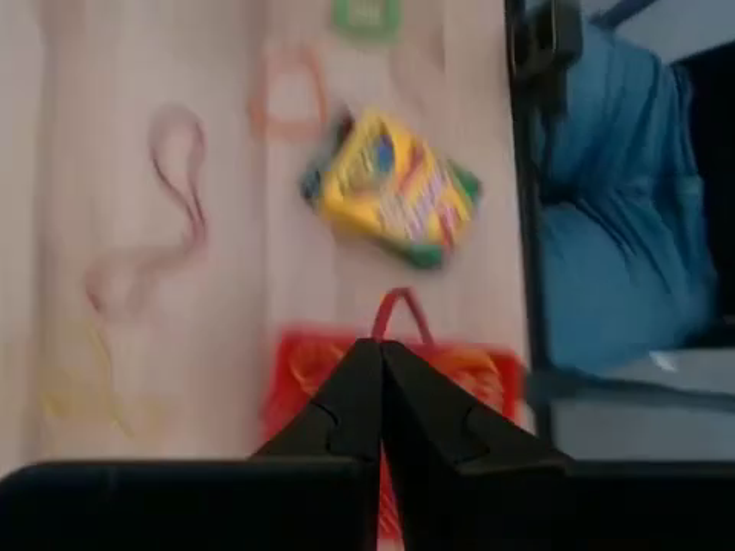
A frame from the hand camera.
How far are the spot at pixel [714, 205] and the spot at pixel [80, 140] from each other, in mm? 713
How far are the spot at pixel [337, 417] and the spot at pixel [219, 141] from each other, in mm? 292
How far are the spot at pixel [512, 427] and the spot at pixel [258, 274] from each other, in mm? 270
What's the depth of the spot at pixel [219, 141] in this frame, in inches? 12.7
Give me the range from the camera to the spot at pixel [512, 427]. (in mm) 68
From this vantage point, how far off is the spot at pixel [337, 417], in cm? 7.0
